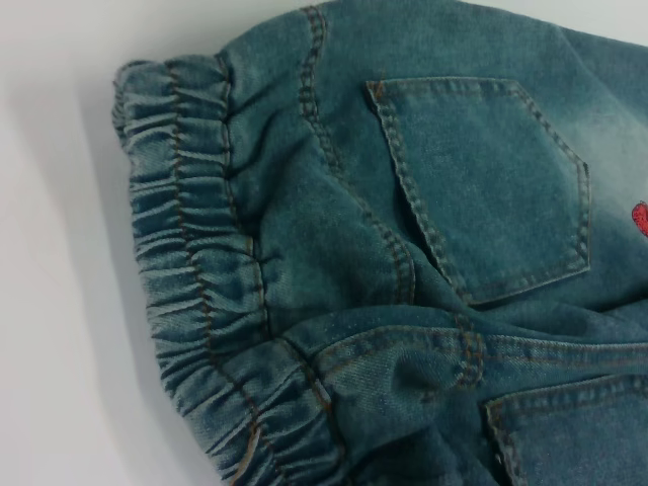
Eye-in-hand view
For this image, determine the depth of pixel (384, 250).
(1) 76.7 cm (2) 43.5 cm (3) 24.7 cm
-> (3) 24.7 cm
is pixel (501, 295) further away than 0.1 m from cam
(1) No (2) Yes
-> (2) Yes
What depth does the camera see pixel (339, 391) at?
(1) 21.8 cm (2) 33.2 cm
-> (1) 21.8 cm
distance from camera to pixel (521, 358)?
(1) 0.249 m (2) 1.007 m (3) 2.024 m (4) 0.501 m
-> (1) 0.249 m
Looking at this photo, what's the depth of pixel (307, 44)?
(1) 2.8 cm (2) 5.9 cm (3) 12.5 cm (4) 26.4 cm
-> (4) 26.4 cm
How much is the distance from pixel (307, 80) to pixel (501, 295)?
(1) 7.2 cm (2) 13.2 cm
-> (2) 13.2 cm
